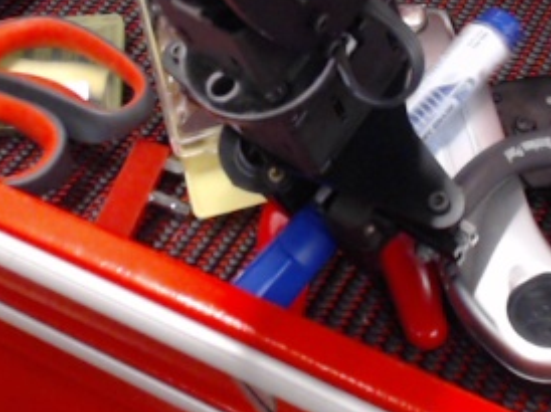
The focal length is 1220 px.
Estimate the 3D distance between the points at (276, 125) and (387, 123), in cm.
4.0
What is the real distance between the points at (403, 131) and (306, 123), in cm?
3.4
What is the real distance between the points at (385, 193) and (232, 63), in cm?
6.4
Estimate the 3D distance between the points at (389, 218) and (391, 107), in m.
0.031
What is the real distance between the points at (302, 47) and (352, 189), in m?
0.068
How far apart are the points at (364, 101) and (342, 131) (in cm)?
1.0
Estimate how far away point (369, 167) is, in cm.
32.5
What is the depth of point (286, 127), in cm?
30.1
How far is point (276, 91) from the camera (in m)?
0.285
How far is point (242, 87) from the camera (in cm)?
29.2
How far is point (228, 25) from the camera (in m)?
0.261
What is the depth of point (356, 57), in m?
0.312
